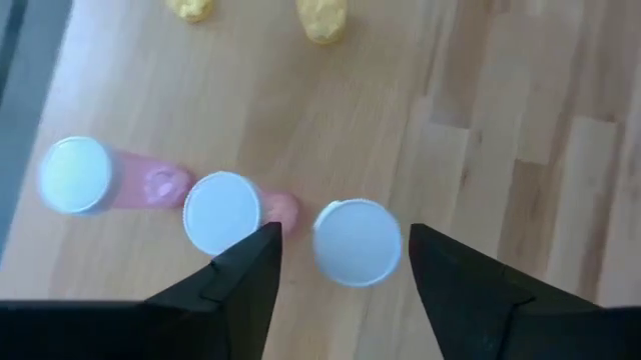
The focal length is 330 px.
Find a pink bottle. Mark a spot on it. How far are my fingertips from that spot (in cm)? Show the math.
Where the fingertips would meet: at (352, 239), depth ≈ 11.0 cm
Pink bottle: at (98, 178), depth ≈ 10.8 cm
Forward = object depth − fingertip depth = 10.8 − 11.0 = -0.2 cm
Right of the fingertips ≈ -8.5 cm
Down from the fingertips ≈ -2.0 cm
Distance = √(forward² + right² + down²) = √((-0.2)² + (-8.5)² + (-2.0)²) = 8.7 cm
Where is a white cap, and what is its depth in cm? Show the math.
Location: (223, 209)
Edges: (186, 232), (256, 187)
Span in the image = √((256 − 186)² + (232 − 187)²) = 83 px
Physical span ≈ 2.7 cm
Distance = focal length × physical span / span in the image = 330 × 2.7 / 83 = 10.7 cm
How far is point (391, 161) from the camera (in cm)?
15.7
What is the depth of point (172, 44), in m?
0.17
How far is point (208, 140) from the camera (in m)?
0.17
